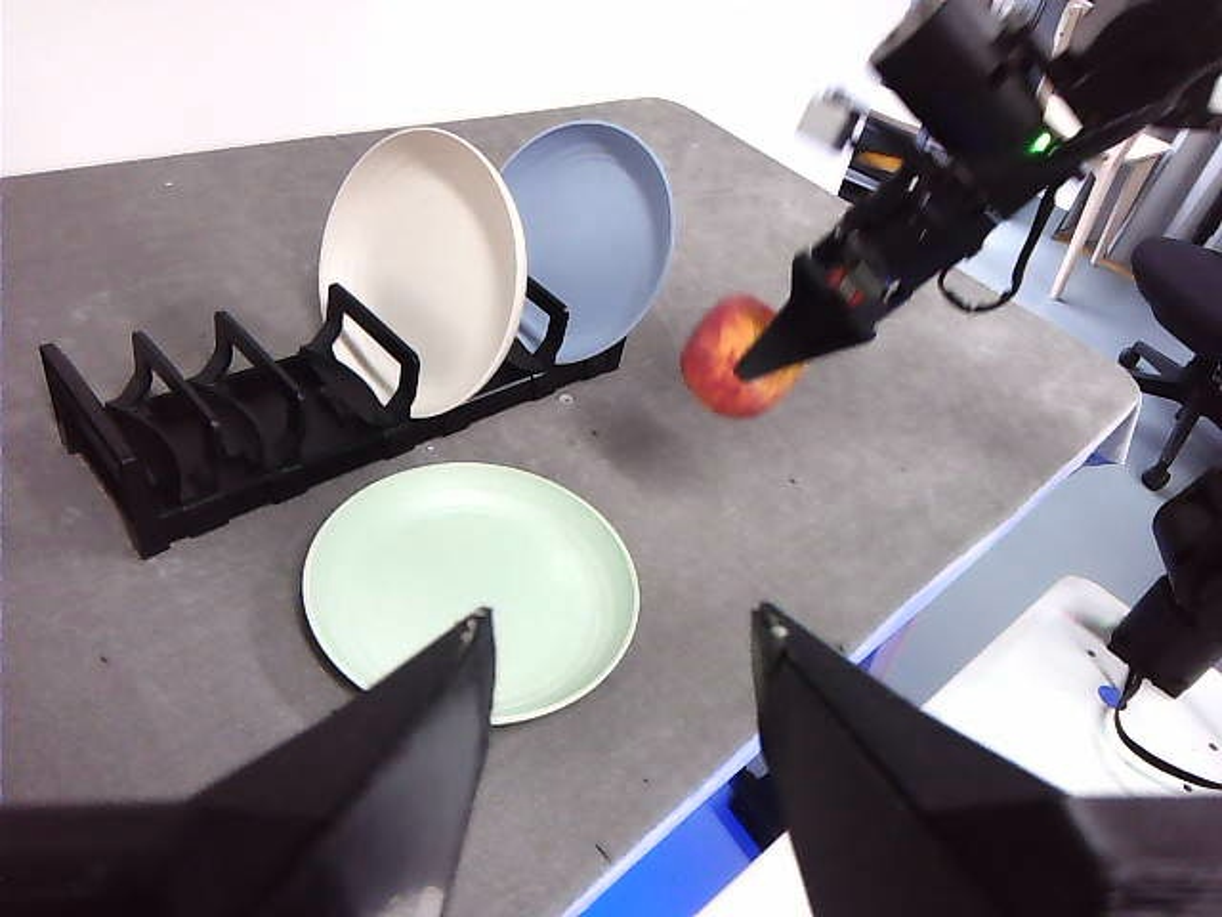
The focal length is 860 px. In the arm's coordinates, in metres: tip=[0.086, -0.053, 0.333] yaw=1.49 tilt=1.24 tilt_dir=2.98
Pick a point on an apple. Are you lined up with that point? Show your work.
Apple: pixel (732, 354)
Going straight down, the gripper lands: below the image
Offset right in the image ≈ 0.111 m
Offset up in the image ≈ 0.385 m
Image right, in the arm's axes = (cos(yaw), sin(yaw)) = (cos(1.49), sin(1.49)) = (0.081, 0.997)
Image up, in the arm's axes = (-sin(yaw), cos(yaw)) = (-0.997, 0.081)
Move = offset right × image right + offset up × image up = 0.111 × (0.081, 0.997) + 0.385 × (-0.997, 0.081) = (-0.375, 0.142) m
New position = tip + move = (0.086, -0.053) + (-0.375, 0.142) = (-0.289, 0.089) m
Length of the move = √((-0.375)² + 0.142²) = 0.401 m
Lined up (within 0.02 m)? 0.401 ≥ 0.02, so no
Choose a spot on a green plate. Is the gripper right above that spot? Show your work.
Green plate: pixel (470, 589)
Going straight down, the gripper lands: below the image
Offset right in the image ≈ -0.029 m
Offset up in the image ≈ 0.282 m
Image right, in the arm's axes = (cos(yaw), sin(yaw)) = (cos(1.49), sin(1.49)) = (0.081, 0.997)
Image up, in the arm's axes = (-sin(yaw), cos(yaw)) = (-0.997, 0.081)
Move = offset right × image right + offset up × image up = -0.029 × (0.081, 0.997) + 0.282 × (-0.997, 0.081) = (-0.284, -0.006) m
New position = tip + move = (0.086, -0.053) + (-0.284, -0.006) = (-0.198, -0.059) m
Length of the move = √((-0.284)² + (-0.006)²) = 0.284 m
Lined up (within 0.02 m)? 0.284 ≥ 0.02, so no
